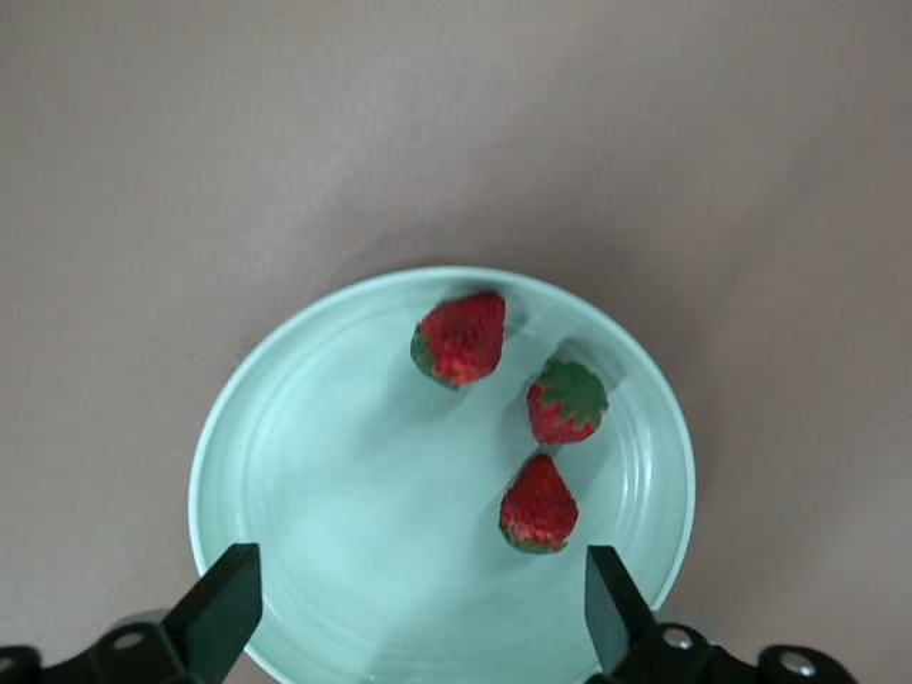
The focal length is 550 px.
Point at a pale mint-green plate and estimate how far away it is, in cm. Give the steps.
Position in the image: (365, 473)
Edges: (191, 475), (693, 475)
Apparent span = 693 − 191 = 502 px
Actual span ≈ 19.4 cm
Distance = focal length × actual span ÷ apparent span = 550 × 19.4 ÷ 502 = 21.3 cm
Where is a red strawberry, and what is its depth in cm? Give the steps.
Position in the image: (458, 341)
Edges: (412, 353), (504, 332)
Apparent span = √((504 − 412)² + (353 − 332)²) = 94 px
Actual span ≈ 3.5 cm
Distance = focal length × actual span ÷ apparent span = 550 × 3.5 ÷ 94 = 20.5 cm
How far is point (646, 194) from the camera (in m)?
0.222
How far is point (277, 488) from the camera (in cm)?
22.6
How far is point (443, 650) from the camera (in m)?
0.244
